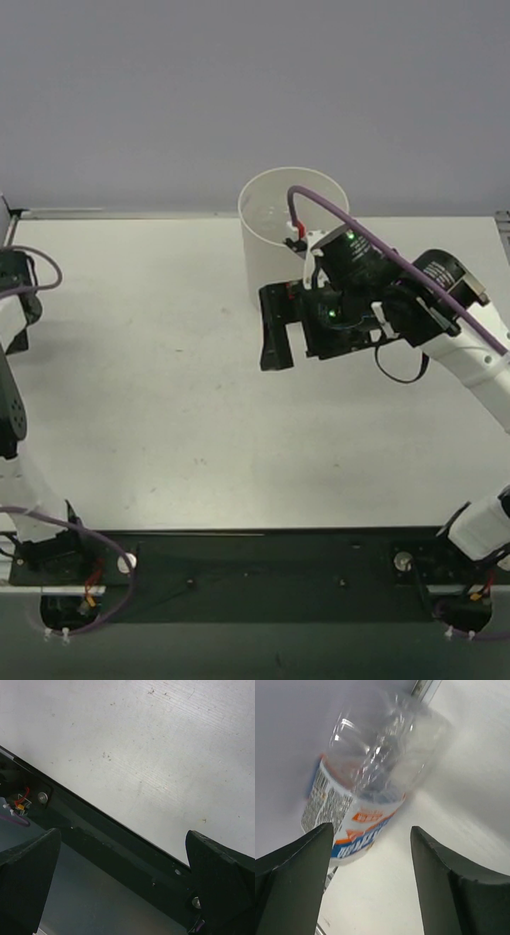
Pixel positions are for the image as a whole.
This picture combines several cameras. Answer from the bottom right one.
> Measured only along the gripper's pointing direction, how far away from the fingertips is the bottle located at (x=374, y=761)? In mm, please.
77 mm forward.
